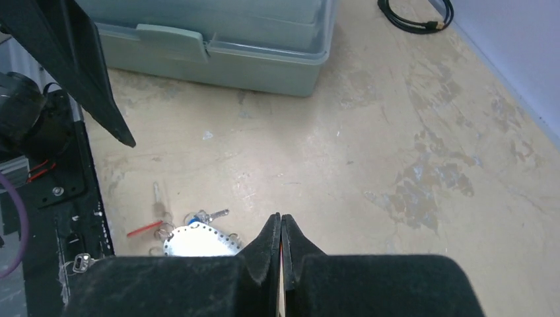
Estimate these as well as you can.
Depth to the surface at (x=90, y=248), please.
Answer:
0.398 m
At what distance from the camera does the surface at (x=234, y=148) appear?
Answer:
0.460 m
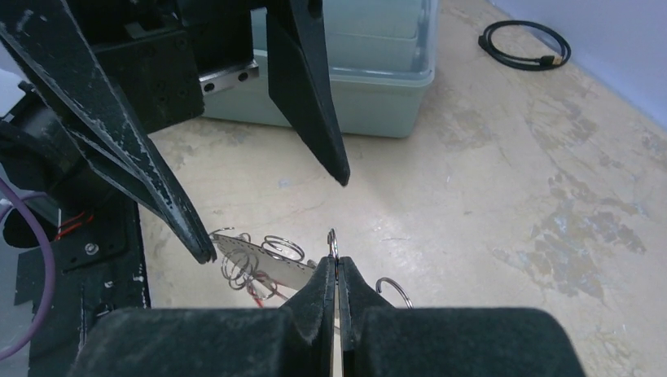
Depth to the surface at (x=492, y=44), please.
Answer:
0.609 m
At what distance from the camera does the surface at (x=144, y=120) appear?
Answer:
0.175 m
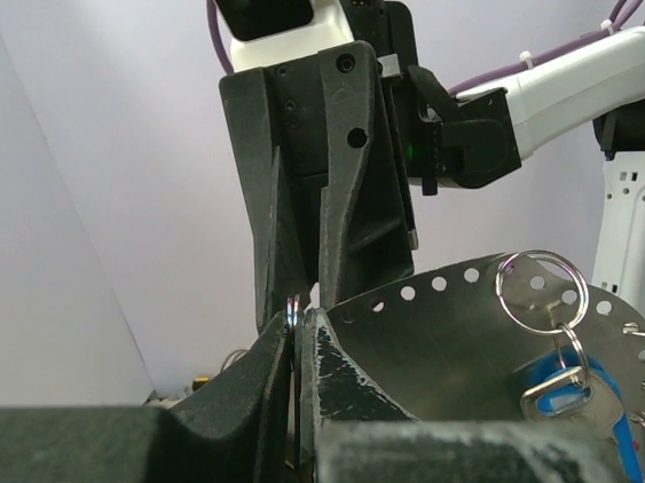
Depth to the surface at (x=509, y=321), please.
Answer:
0.148 m
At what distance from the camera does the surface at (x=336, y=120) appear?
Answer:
0.193 m
